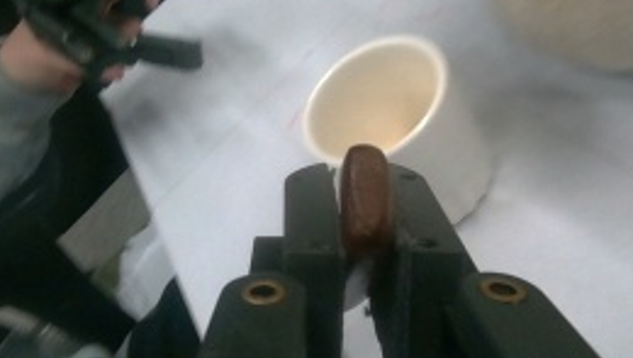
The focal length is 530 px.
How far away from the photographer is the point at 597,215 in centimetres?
21.0

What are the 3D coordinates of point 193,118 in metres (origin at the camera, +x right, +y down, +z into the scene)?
(-0.094, -0.047, 0.403)

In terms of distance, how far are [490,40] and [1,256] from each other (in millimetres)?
429

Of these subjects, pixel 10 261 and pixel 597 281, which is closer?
pixel 597 281

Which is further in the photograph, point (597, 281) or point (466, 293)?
point (597, 281)

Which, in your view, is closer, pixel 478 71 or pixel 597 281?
pixel 597 281

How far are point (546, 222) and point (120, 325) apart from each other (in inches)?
17.70

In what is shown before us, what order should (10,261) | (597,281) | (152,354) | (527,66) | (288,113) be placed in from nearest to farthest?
(597,281) < (527,66) < (288,113) < (152,354) < (10,261)

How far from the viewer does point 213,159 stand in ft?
1.195

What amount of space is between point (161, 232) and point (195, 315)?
7.6cm

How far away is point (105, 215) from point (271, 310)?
1383 millimetres

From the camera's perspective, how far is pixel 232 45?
1.403 feet

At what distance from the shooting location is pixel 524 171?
0.235 m

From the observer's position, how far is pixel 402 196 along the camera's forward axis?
0.096 m

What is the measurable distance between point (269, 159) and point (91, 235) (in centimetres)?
114.7

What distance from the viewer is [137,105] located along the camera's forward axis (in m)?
0.458

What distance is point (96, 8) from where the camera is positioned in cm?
34.0

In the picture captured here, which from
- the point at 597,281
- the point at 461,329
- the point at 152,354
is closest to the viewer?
the point at 461,329

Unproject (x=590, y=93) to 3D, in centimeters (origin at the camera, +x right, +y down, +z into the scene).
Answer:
(12.2, -3.8, 23.8)

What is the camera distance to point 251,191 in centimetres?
32.6

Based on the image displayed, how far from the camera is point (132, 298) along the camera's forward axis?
1131 mm

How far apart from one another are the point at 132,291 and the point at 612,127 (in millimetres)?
1090

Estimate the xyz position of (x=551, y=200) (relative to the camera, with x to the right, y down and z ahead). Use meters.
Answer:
(0.098, 0.009, 0.222)
